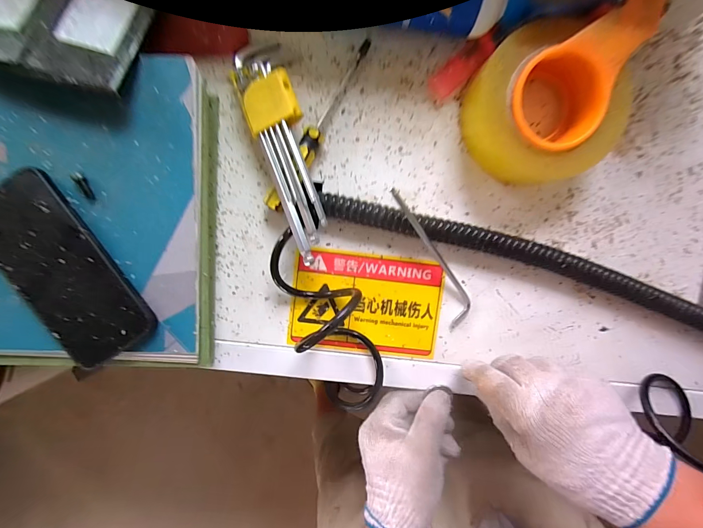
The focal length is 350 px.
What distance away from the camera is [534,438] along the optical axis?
268mm

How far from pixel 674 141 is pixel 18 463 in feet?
5.867

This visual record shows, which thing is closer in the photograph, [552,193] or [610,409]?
[610,409]

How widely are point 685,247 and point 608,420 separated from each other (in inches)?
8.61

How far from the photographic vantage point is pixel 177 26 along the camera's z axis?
0.301m

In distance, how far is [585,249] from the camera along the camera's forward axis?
35.3cm

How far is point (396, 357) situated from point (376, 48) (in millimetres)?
299

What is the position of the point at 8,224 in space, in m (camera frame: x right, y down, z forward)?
(-0.281, -0.032, 0.286)

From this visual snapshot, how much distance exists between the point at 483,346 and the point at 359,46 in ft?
1.040

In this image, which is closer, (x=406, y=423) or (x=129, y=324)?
(x=129, y=324)

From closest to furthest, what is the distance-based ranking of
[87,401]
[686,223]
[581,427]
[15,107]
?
[581,427]
[15,107]
[686,223]
[87,401]

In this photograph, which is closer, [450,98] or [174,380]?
[450,98]

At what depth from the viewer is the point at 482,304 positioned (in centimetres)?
35.5

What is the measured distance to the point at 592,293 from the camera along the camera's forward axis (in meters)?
0.358

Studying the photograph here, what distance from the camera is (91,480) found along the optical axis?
1.259 meters

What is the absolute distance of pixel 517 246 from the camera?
328mm

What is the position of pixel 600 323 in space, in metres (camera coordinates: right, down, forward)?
(0.258, 0.061, 0.361)

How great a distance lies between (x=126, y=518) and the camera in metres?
1.341

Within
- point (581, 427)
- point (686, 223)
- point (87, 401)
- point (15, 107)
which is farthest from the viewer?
point (87, 401)

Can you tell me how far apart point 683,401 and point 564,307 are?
165mm

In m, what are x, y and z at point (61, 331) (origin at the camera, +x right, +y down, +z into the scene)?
(-0.244, 0.057, 0.293)

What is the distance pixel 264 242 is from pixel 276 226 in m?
0.021

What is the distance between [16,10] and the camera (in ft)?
0.901
